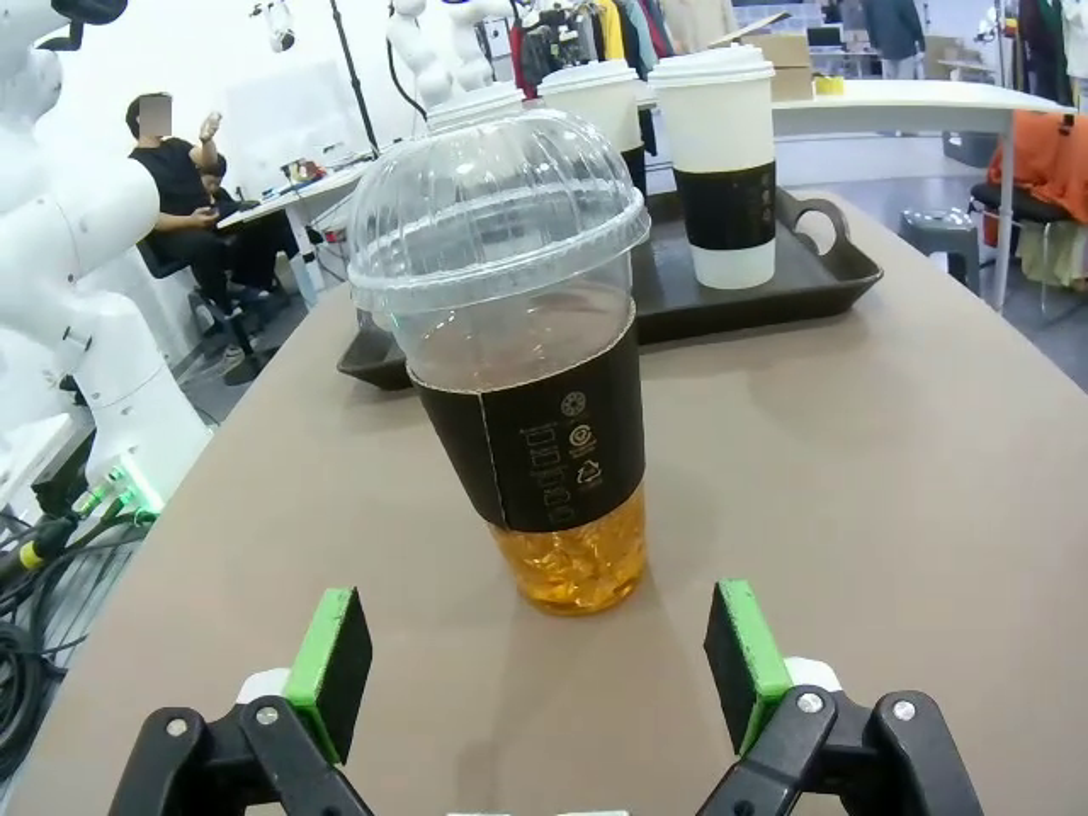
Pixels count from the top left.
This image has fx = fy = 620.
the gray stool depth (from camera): 1.65 meters
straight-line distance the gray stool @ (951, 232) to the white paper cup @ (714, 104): 1.85 meters
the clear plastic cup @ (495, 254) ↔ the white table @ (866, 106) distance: 1.63 meters
